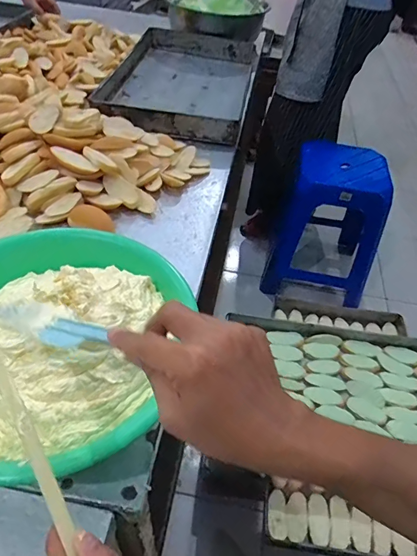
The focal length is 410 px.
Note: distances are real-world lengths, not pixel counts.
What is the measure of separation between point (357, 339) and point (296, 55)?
921mm

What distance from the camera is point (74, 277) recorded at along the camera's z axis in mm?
421

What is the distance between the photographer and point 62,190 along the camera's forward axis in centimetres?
73.6

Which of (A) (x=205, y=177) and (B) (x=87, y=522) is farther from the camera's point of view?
(A) (x=205, y=177)

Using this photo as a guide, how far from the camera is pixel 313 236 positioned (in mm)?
1705

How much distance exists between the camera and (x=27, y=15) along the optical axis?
4.559ft

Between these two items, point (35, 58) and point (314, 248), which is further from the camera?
point (314, 248)

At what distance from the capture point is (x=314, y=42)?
1247 mm

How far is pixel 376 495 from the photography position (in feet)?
0.87

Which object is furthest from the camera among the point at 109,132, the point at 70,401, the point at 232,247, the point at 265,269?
the point at 232,247

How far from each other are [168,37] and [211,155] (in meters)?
0.77

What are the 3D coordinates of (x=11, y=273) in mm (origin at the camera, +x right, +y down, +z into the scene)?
(-262, -6, 542)

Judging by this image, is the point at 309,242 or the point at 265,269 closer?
the point at 265,269

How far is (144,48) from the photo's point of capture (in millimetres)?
1291

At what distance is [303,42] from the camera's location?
4.175 feet

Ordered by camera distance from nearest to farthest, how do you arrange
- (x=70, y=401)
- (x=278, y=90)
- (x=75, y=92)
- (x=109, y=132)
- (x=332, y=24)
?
(x=70, y=401), (x=109, y=132), (x=75, y=92), (x=332, y=24), (x=278, y=90)

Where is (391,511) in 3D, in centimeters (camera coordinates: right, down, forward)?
(12.0, 15.4, 26.8)

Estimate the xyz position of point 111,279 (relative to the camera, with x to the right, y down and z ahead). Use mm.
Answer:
(-113, 2, 476)

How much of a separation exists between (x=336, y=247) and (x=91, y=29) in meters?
1.21

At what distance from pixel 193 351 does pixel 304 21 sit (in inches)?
53.91

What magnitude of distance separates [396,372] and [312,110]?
0.88 meters

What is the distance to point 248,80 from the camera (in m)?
1.28

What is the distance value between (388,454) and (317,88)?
129.8cm
